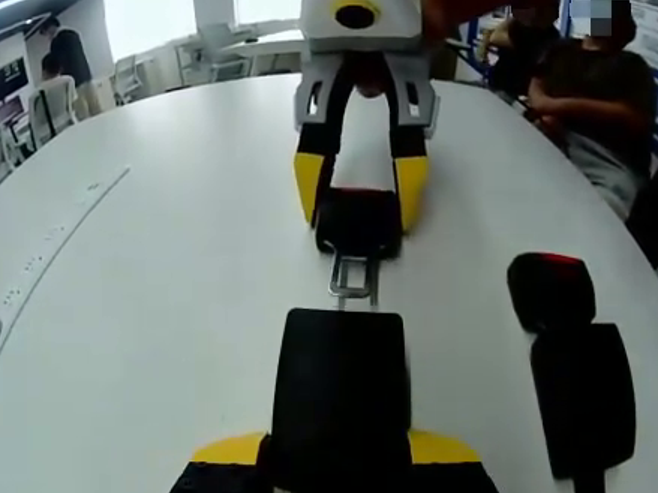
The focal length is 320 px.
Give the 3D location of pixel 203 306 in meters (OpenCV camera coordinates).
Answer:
(-0.071, 0.033, 0.167)

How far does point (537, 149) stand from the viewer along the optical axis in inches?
13.85

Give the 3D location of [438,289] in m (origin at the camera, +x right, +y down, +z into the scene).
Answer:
(0.063, 0.024, 0.173)

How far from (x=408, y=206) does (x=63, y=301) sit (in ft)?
0.828

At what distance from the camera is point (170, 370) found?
0.449 feet

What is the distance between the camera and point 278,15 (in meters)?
3.278

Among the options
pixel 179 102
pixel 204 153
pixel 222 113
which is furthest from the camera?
pixel 179 102

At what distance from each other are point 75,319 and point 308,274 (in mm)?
161

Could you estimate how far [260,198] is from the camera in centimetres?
24.6

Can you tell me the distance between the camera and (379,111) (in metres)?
0.411

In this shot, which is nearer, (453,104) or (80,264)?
(80,264)

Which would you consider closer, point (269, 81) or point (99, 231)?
point (99, 231)

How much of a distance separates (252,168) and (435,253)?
184 mm

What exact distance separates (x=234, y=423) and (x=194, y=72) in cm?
458.2

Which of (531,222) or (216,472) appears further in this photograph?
(531,222)

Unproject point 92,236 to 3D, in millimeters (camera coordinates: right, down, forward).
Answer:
(-209, -16, 225)

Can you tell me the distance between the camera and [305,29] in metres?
0.176

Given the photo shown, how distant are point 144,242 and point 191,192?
0.067m

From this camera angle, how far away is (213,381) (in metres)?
0.134

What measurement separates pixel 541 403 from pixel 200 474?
14.7 centimetres

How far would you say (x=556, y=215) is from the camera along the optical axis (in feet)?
0.769

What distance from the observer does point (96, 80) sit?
253.7 centimetres

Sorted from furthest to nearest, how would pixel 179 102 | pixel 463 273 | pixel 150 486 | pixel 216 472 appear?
pixel 179 102
pixel 463 273
pixel 150 486
pixel 216 472
